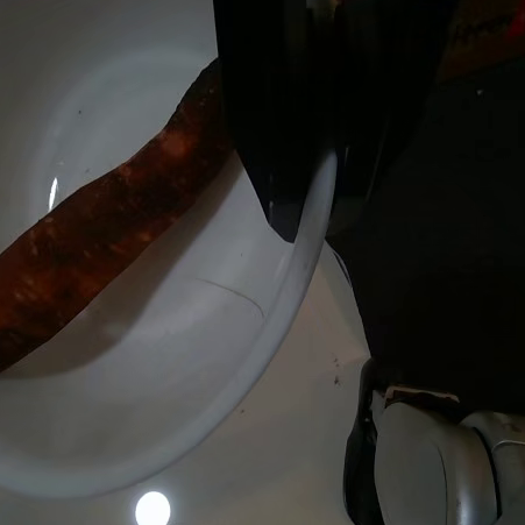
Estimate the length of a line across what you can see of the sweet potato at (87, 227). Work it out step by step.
True size ~ 2.7 cm
Edges: (63, 201), (125, 269)
Size in pixels = sqrt((125 - 63)**2 + (269 - 201)**2) = 92 px
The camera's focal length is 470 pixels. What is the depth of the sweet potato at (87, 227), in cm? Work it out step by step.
Distance = focal length * true size / size in pixels = 470 * 2.7 / 92 = 13.8 cm
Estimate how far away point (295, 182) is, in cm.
7.6
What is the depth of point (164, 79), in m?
0.148
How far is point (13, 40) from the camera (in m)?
0.148
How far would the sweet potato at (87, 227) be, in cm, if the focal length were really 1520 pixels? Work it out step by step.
Distance = focal length * true size / size in pixels = 1520 * 2.7 / 92 = 44.6 cm
